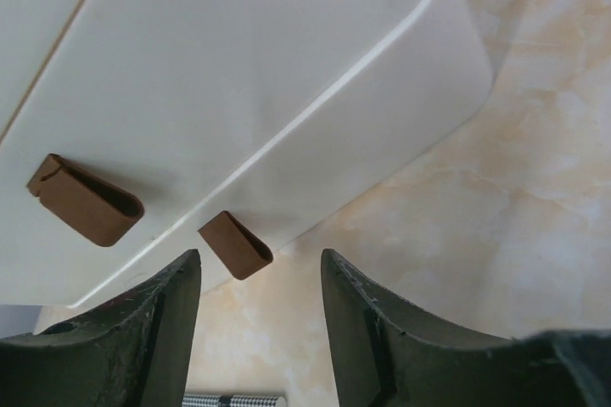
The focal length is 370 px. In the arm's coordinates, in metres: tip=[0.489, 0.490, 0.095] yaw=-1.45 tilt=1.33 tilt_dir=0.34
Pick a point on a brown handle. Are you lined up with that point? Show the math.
Brown handle: at (97, 208)
Spot straight below the gripper: (339, 278)
Gap right in the image ≈ -0.023 m
Gap up in the image ≈ 0.009 m
Image right, in the arm's axes = (cos(yaw), sin(yaw)) = (cos(-1.45), sin(-1.45)) = (0.121, -0.993)
Image up, in the arm's axes = (-sin(yaw), cos(yaw)) = (0.993, 0.121)
Move = gap right × image right + gap up × image up = -0.023 × (0.121, -0.993) + 0.009 × (0.993, 0.121) = (0.006, 0.024) m
Target = tip + move = (0.489, 0.490) + (0.006, 0.024) = (0.495, 0.514) m
Distance to move = √(0.006² + 0.024²) = 0.025 m
Lined up (within 0.02 m)? 0.025 ≥ 0.02, so no
